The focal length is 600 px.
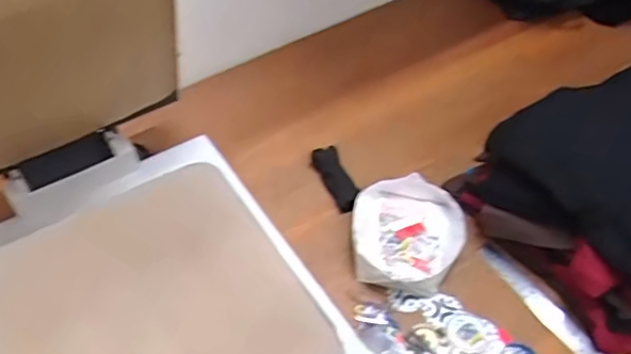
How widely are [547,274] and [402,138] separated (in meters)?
0.467

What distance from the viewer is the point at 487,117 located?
1.260 meters

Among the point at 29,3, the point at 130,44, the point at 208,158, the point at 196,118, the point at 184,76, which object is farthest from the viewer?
the point at 184,76

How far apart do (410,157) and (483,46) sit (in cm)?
27.6

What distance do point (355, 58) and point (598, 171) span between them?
0.583 metres

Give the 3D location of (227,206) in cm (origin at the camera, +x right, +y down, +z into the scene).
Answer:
(-12.7, 4.2, 85.9)

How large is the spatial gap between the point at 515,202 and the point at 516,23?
1.932 feet

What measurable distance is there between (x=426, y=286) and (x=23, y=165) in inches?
25.07

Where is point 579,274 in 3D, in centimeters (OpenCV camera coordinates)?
(35.7, 13.2, 80.7)

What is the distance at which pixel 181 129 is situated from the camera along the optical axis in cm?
113.1

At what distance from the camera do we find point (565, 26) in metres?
1.288

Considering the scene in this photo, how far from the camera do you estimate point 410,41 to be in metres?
1.406

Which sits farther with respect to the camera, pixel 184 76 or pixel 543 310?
pixel 184 76

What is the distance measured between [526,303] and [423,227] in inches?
7.38

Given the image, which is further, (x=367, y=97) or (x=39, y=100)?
(x=367, y=97)

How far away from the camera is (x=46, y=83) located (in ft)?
2.731

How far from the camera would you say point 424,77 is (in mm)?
1210

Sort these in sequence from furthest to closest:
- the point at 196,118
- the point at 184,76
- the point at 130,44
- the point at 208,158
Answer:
the point at 184,76 → the point at 196,118 → the point at 208,158 → the point at 130,44

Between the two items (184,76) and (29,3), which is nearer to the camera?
(29,3)

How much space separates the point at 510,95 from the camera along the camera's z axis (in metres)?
1.291

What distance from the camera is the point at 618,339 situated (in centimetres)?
81.8

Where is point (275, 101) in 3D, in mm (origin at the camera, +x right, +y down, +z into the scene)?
(-80, -150, 1188)

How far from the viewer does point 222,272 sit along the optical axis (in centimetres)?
77.0
